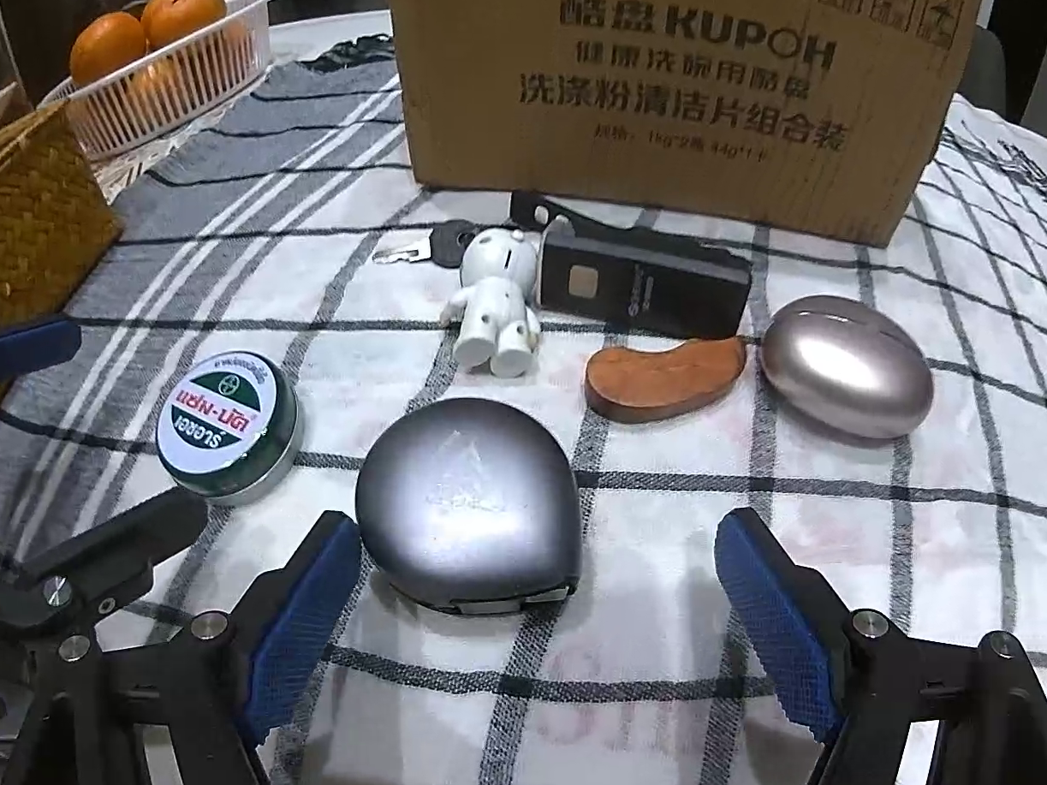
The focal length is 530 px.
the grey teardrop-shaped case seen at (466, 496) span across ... 0.052 m
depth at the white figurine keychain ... 0.158 m
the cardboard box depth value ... 0.157 m
